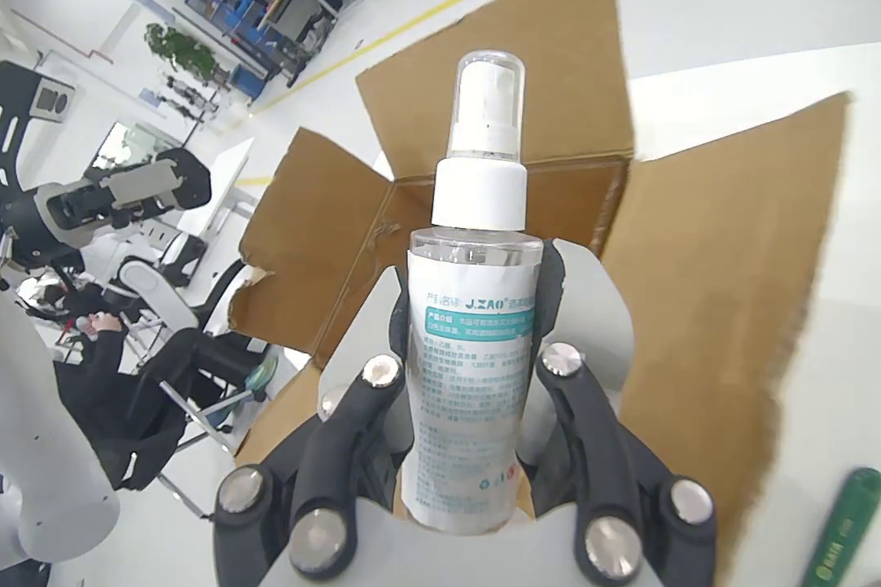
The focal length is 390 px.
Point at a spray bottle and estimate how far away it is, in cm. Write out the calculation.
Location: (473, 265)
Edges: (408, 285), (534, 298)
Apparent span = √((534 - 408)² + (298 - 285)²) = 127 px
Real span ≈ 3.5 cm
Distance from the camera = focal length × real span / apparent span = 390 × 3.5 / 127 = 10.7 cm
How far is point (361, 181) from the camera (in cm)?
45.3
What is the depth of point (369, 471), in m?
0.07
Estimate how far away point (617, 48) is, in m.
0.23
